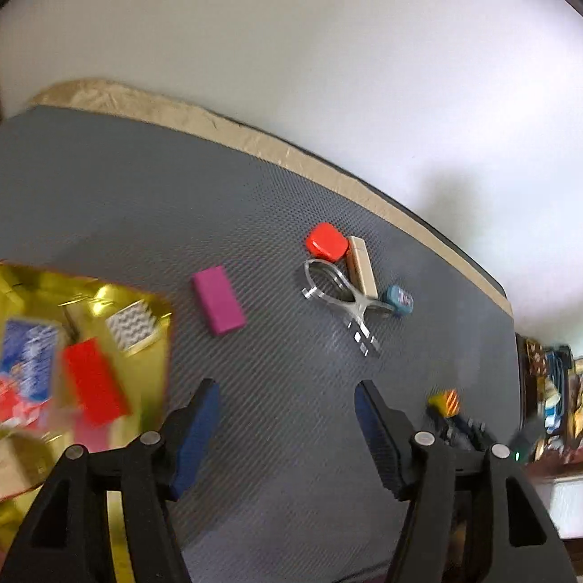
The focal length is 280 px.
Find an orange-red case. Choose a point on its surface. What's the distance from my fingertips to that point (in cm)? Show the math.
Where the fingertips would meet: at (284, 380), depth ≈ 13.1 cm
Orange-red case: at (325, 242), depth ≈ 29.8 cm
Ahead = object depth - fingertip depth = 29.8 - 13.1 = 16.7 cm
Right of the fingertips ≈ 4.5 cm
Down from the fingertips ≈ -10.8 cm
Total distance = √(ahead² + right² + down²) = √(16.7² + 4.5² + (-10.8)²) = 20.4 cm
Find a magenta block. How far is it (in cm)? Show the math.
Position in the image: (218, 298)
Edges: (204, 269), (232, 331)
Size in the image = √((232 - 204)² + (331 - 269)²) = 68 px
Physical size ≈ 5.9 cm
Distance from the camera = focal length × physical size / size in the image = 280 × 5.9 / 68 = 24.3 cm
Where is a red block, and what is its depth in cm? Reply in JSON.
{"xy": [91, 389], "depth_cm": 15.4}
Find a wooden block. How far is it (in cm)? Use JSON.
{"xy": [362, 267], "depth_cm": 30.5}
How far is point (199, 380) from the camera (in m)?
0.214
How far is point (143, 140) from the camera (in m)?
0.260
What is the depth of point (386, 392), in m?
0.289
